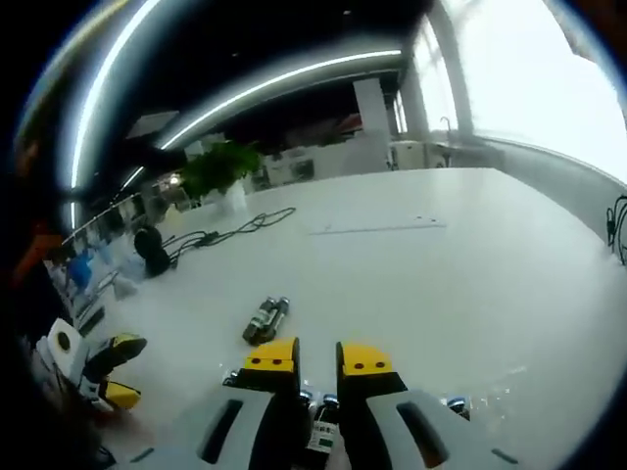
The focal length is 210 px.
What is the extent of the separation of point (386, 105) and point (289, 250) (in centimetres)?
521.1

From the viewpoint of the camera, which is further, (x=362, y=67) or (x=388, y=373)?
(x=362, y=67)

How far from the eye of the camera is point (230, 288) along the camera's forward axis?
327 mm

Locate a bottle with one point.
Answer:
[320,431]

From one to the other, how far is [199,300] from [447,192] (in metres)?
0.661

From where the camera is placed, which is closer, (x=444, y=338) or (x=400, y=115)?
(x=444, y=338)

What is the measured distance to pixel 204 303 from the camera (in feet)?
0.985

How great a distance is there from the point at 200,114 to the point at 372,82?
3.986 metres

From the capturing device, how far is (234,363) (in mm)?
188

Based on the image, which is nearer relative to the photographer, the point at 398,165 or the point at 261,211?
the point at 261,211

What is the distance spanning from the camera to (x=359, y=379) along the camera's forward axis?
0.210 feet

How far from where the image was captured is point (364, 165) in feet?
4.171

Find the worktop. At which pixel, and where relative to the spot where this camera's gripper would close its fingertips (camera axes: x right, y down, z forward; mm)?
(431, 284), offset (127, 1, 111)

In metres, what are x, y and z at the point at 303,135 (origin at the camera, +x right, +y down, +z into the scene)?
(-0.525, -2.577, 4.602)

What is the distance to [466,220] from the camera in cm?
35.5

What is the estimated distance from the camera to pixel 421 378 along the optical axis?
0.137 m

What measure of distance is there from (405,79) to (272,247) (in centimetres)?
487.8

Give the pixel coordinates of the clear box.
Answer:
(485, 401)

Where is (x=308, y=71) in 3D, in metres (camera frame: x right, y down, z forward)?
(-0.330, -3.364, 3.107)

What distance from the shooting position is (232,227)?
2.041 ft
